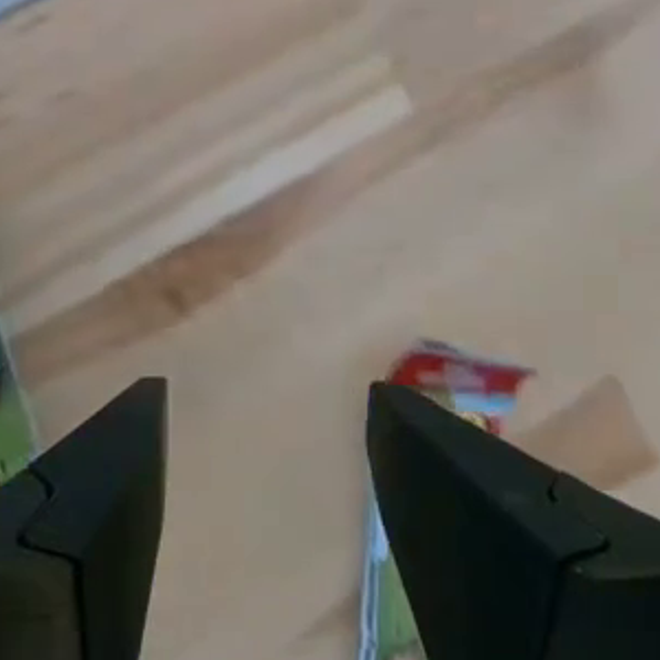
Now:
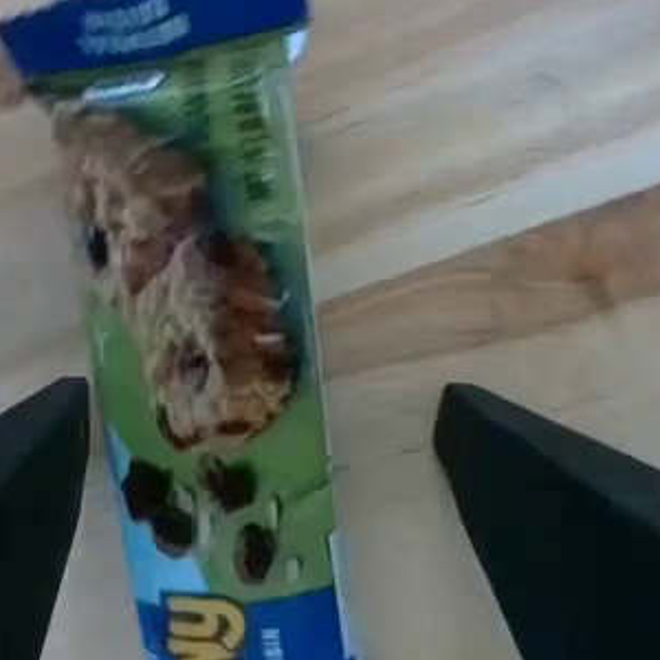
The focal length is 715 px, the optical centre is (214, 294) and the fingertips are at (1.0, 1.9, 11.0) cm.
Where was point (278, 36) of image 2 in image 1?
out of view
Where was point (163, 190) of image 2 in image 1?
out of view
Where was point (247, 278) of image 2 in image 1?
out of view
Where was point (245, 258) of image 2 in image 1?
out of view
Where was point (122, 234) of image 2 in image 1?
out of view
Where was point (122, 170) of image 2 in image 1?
out of view
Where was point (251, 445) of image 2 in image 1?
out of view
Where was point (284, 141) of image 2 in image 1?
out of view
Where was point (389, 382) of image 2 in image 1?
[63, 379]
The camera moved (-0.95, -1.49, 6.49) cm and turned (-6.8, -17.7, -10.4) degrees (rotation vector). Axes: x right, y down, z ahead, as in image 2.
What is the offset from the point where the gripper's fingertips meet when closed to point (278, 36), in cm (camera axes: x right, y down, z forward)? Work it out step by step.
Match in image 1: out of view, so can't triangulate
Depth ~ 9.0 cm
Right of the camera = (x - centre x) * depth / focal length = (278 - 214) * 9.0 / 715 = 0.8 cm
Down from the camera = (y - centre y) * depth / focal length = (36 - 294) * 9.0 / 715 = -3.2 cm
Offset = (right, down, depth) - fingertips = (0.8, -3.2, 9.0) - (1.0, 1.9, 11.0) = (-0.2, -5.1, -2.0) cm
Between the fingers? no
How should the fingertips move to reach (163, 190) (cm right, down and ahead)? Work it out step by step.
Match in image 1: out of view, so can't triangulate
Depth ~ 9.1 cm
Right of the camera = (x - centre x) * depth / focal length = (163 - 214) * 9.1 / 715 = -0.6 cm
Down from the camera = (y - centre y) * depth / focal length = (190 - 294) * 9.1 / 715 = -1.3 cm
Offset = (right, down, depth) - fingertips = (-0.6, -1.3, 9.1) - (1.0, 1.9, 11.0) = (-1.6, -3.2, -1.9) cm
Between the fingers? no
